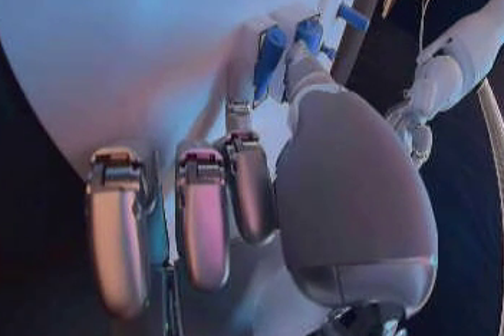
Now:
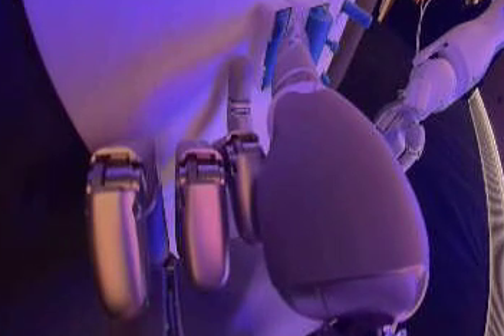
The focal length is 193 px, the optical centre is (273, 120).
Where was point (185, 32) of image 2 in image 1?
[168, 64]
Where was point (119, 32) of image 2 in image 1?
[103, 74]
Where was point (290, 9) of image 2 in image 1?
[276, 26]
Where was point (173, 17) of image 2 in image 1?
[153, 53]
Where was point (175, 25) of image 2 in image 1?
[157, 59]
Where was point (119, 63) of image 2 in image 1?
[107, 102]
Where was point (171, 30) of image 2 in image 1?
[153, 65]
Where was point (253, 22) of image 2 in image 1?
[238, 43]
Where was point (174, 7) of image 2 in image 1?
[153, 44]
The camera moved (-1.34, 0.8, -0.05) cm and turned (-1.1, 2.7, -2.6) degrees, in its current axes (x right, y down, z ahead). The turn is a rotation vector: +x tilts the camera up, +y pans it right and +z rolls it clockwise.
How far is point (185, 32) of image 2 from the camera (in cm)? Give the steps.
Same point in image 1: (168, 64)
Lens distortion: too large to triangulate
Depth by eye ≈ 8.5 cm
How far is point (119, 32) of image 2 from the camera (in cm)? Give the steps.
Same point in image 1: (103, 74)
Lens distortion: too large to triangulate
Depth by eye ≈ 5.9 cm
